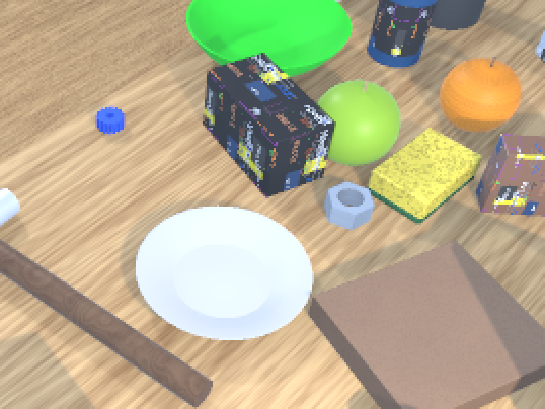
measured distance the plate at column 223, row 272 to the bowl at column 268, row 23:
39.9 cm.
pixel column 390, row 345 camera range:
64.6 cm.
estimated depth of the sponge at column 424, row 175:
79.2 cm.
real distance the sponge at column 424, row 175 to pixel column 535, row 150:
9.5 cm.
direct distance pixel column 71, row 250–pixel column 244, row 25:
40.4 cm.
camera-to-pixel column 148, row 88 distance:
89.1 cm.
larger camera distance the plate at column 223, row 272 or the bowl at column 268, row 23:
The bowl.
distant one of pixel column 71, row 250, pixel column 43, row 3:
Pixel column 43, row 3.
